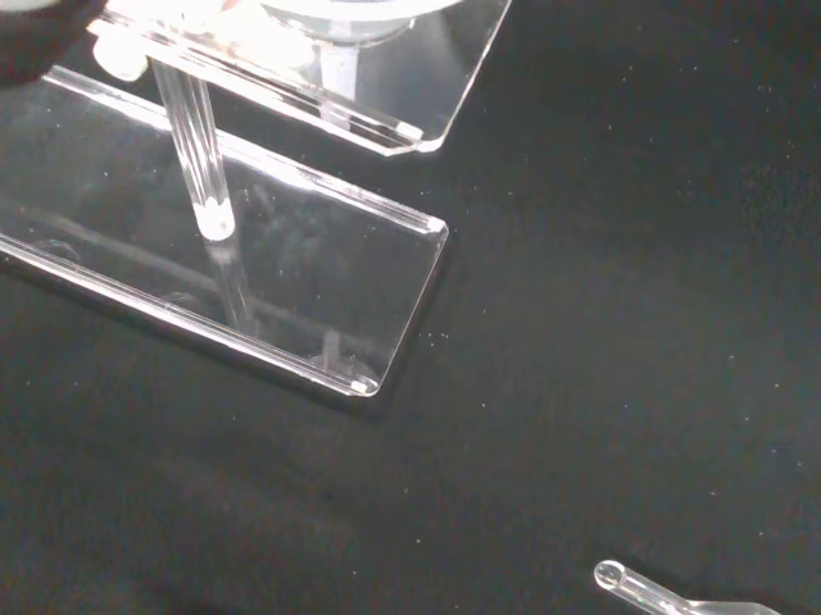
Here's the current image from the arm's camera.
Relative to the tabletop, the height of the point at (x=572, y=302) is 0.0 centimetres.
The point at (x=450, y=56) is 17.7 centimetres above the tabletop.
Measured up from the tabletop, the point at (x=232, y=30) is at 17.4 centimetres.
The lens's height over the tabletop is 32.6 centimetres.
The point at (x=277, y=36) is 17.5 centimetres above the tabletop.
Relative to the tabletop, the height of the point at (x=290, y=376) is 0.0 centimetres.
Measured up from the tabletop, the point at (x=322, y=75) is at 17.5 centimetres.
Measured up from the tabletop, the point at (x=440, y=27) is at 17.7 centimetres.
